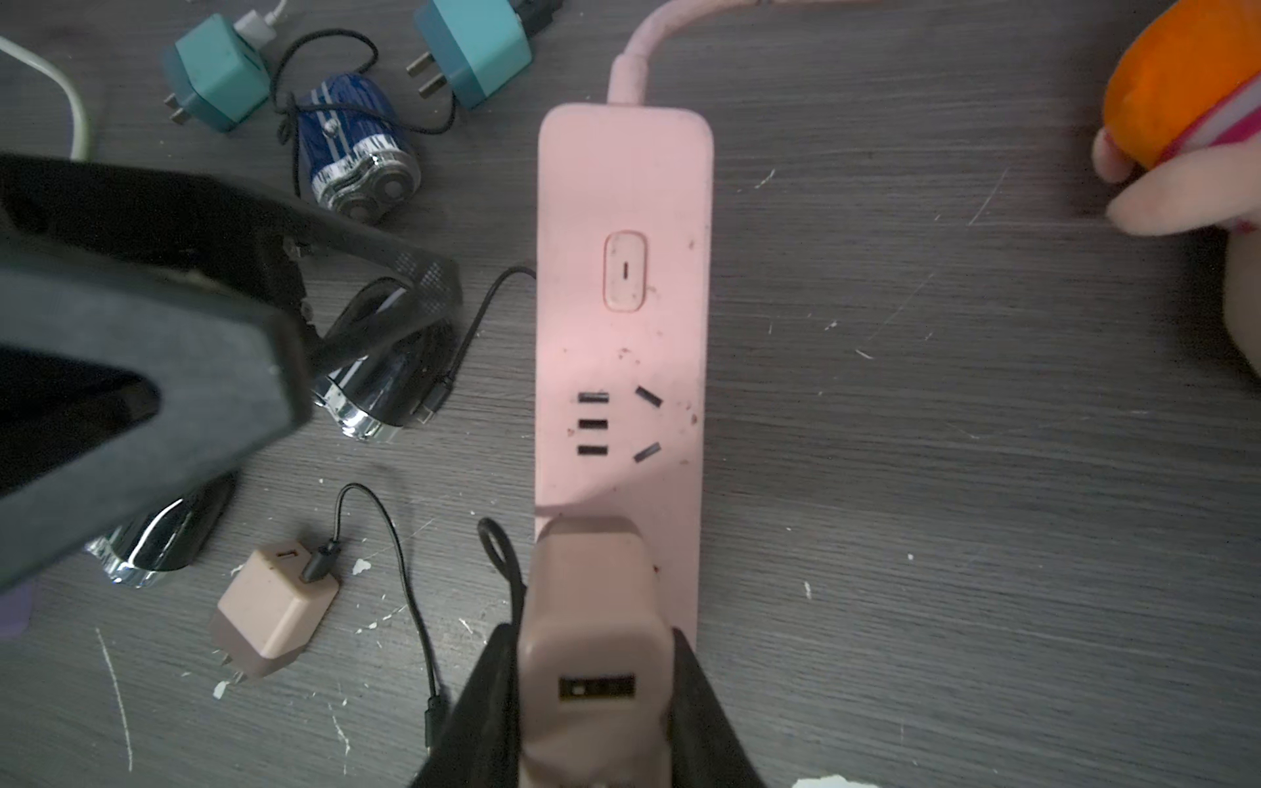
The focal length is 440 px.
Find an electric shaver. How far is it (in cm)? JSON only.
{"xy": [371, 401], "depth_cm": 20.5}
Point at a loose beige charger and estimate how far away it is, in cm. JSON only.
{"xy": [274, 608], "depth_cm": 21.0}
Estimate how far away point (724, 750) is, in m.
0.06
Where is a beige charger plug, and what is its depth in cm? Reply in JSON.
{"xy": [588, 580], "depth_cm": 8.0}
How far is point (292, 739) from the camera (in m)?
0.23
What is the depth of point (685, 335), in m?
0.10
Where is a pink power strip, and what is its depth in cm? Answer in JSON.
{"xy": [624, 340], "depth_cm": 10.5}
